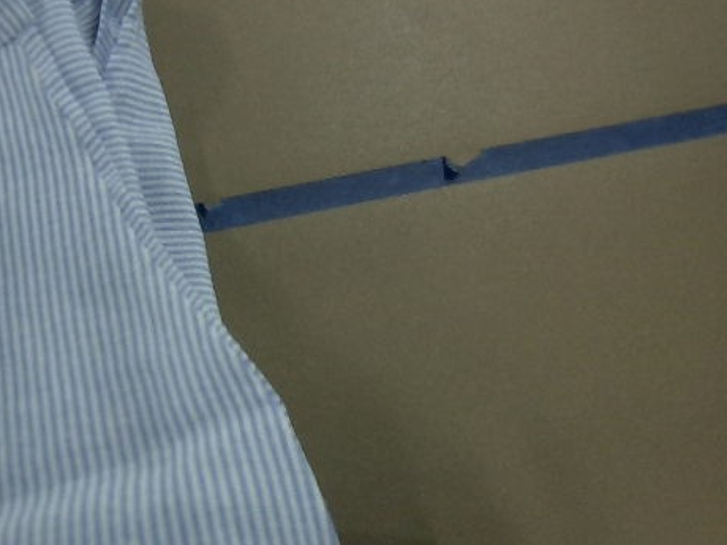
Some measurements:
Question: Could you estimate how far the surface at x=177, y=330 is from the camera, in centimetres? A rough figure will do. Write numbers in words.
Answer: Eighteen centimetres

Question: Say the depth of the surface at x=576, y=210. Measure in centimetres. A rough figure will do. Write numbers in words.
Answer: Twenty-two centimetres

Question: Checking: how far is the surface at x=566, y=397 from my camera right now, in centimetres? A rough figure will do. Write numbers in words.
Answer: Twenty centimetres

Question: How much further from the lens than the surface at x=283, y=511 is the surface at x=544, y=155, in centimetres? A rough figure will do. Write numbers in words.
Answer: Seven centimetres

